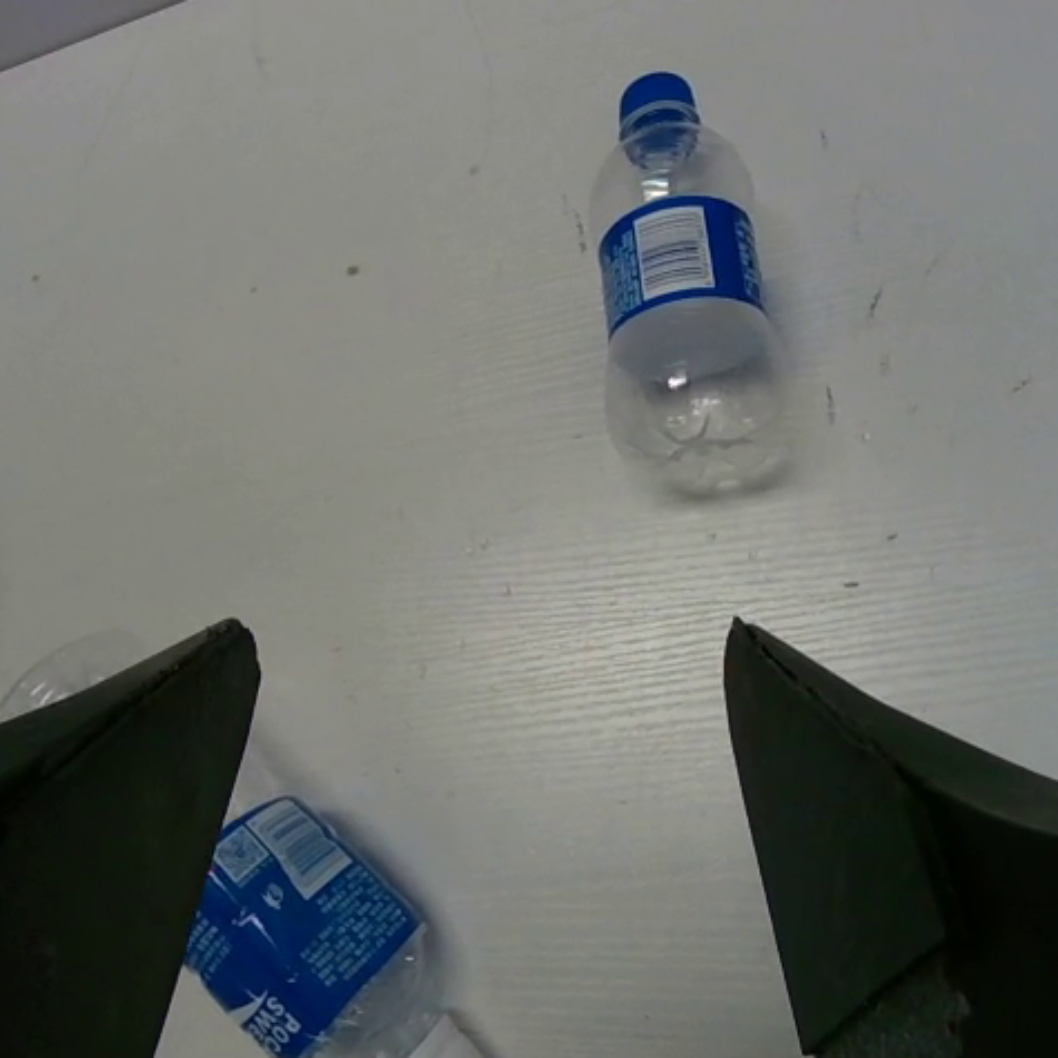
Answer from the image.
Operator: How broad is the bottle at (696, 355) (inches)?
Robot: 2.1 inches
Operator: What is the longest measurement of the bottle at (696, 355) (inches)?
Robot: 6.4 inches
